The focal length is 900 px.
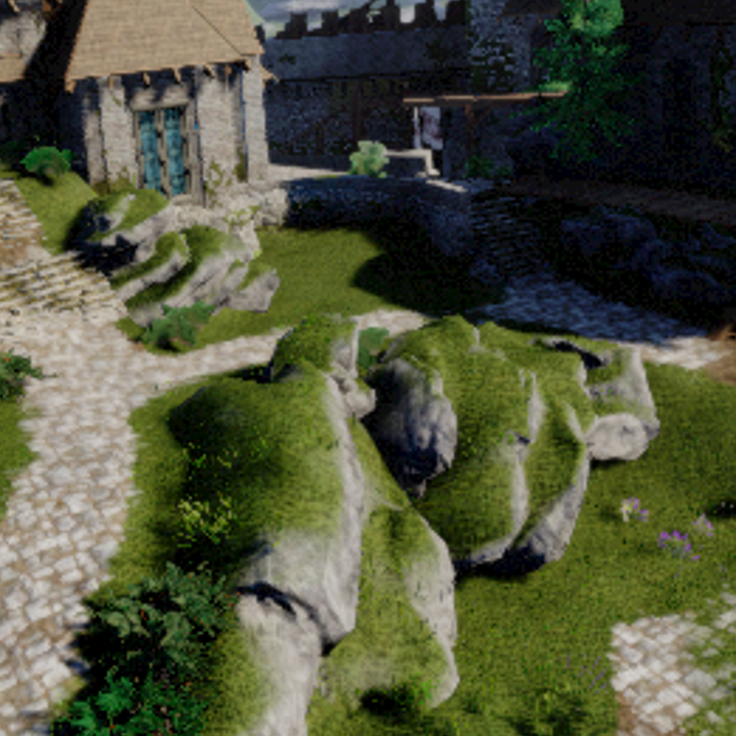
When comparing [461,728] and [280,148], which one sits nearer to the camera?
[461,728]

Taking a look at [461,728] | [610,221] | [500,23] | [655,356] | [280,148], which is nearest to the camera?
[461,728]

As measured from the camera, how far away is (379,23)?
189 feet

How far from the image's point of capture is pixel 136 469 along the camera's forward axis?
18.6m

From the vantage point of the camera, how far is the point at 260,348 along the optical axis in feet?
83.9

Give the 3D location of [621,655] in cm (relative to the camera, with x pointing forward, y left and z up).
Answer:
(1821, -434, -485)

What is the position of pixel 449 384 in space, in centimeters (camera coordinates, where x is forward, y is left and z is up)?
(2283, -187, -23)

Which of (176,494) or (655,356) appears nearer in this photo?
(176,494)

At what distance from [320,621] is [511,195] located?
77.8ft

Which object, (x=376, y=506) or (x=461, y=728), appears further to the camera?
(x=376, y=506)

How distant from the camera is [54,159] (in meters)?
29.8

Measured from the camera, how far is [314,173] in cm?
4189

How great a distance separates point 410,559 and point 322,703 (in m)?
3.60

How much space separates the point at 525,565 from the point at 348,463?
14.9 feet

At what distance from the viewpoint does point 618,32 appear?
36.4 meters

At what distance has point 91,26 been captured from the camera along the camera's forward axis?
29740mm

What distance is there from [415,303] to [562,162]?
1024 centimetres

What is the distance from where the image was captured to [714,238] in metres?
28.4

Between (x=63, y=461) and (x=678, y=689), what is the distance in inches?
470

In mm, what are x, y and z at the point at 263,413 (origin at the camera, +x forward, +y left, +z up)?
(18536, 2157, -800)

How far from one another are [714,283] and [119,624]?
66.3 ft

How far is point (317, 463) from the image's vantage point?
17277 mm

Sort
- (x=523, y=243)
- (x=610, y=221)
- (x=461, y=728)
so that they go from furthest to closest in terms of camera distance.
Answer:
1. (x=523, y=243)
2. (x=610, y=221)
3. (x=461, y=728)
